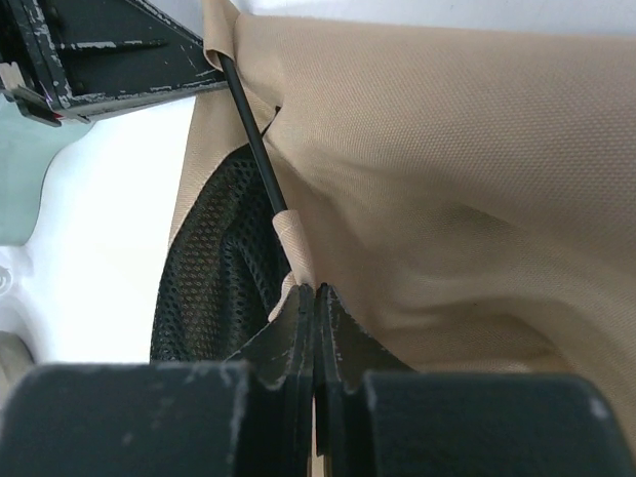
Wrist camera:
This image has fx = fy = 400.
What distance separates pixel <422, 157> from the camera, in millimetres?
About 142 millimetres from the camera.

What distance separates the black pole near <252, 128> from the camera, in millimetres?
About 176 millimetres from the camera.

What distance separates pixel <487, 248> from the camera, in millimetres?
About 153 millimetres from the camera.

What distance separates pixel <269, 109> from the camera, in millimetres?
About 191 millimetres from the camera.

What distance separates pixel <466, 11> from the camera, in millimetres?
About 154 millimetres from the camera.

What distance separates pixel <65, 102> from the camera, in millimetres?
About 164 millimetres from the camera.

